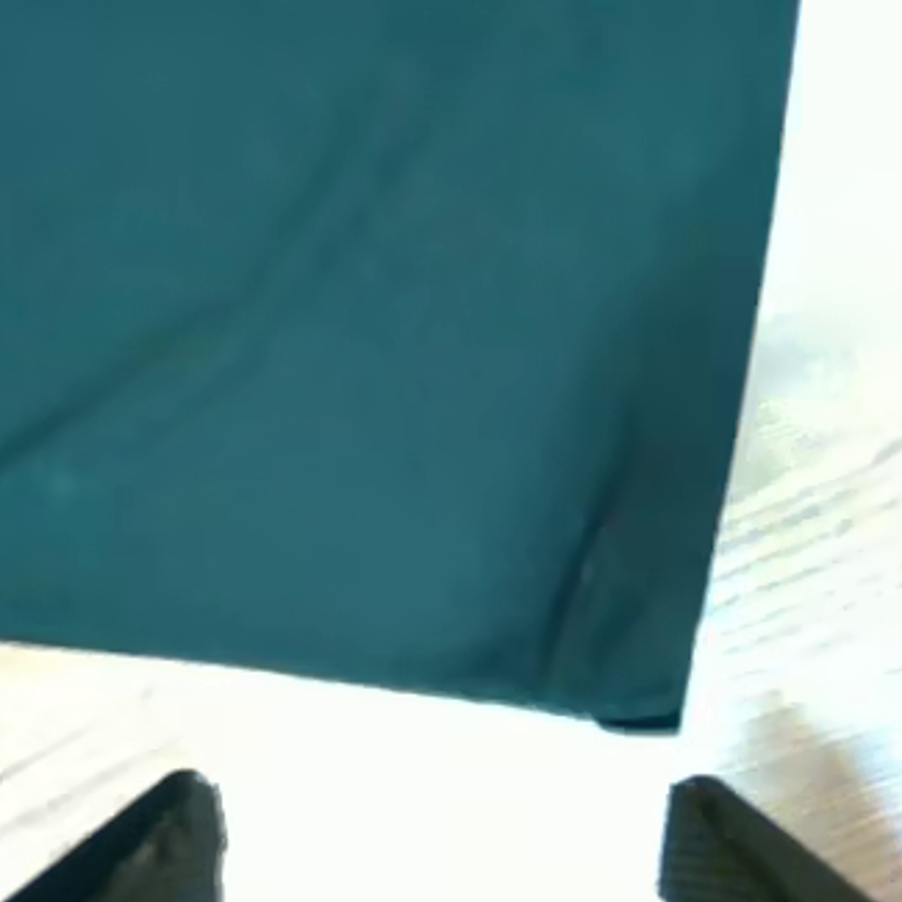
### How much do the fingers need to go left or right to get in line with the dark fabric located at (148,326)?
Best guess: 11.6 centimeters left.

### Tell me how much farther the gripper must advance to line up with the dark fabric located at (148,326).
Estimated 27.6 centimeters.

